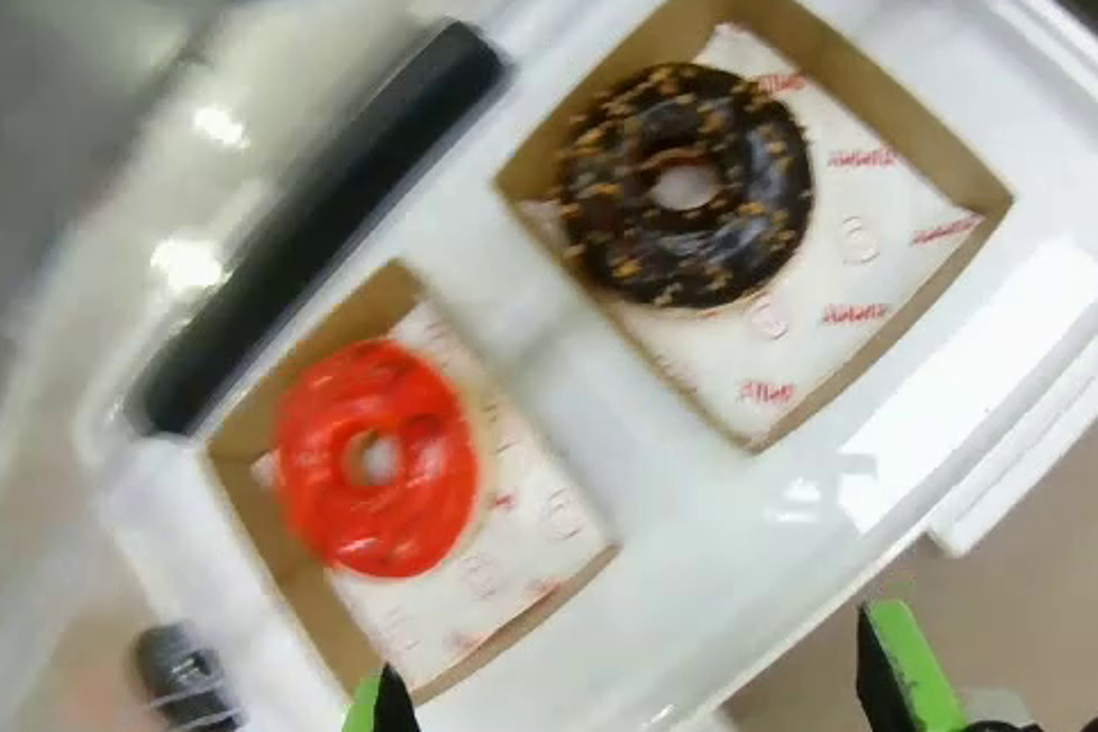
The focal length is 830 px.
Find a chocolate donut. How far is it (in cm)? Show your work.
Location: (679, 115)
Endpoints: (559, 186), (812, 186)
Apparent size = 812 - 559 = 253 px
Actual size: about 9.0 cm
Distance = focal length * actual size / apparent size = 830 * 9.0 / 253 = 29.5 cm
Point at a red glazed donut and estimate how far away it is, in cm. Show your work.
Location: (386, 523)
Endpoints: (379, 340), (379, 575)
Apparent size = 575 - 340 = 235 px
Actual size: about 9.0 cm
Distance = focal length * actual size / apparent size = 830 * 9.0 / 235 = 31.8 cm
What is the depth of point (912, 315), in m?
0.270
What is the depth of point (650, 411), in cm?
30.7
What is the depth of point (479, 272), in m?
0.332
